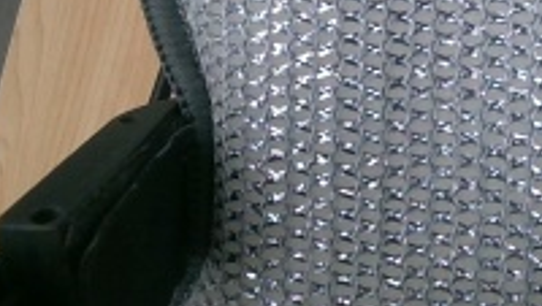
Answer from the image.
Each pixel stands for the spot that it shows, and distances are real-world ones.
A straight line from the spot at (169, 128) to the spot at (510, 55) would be 4.8cm long.
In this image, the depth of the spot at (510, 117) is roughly 7.5cm.
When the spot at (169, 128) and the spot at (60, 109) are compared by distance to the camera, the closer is the spot at (169, 128).
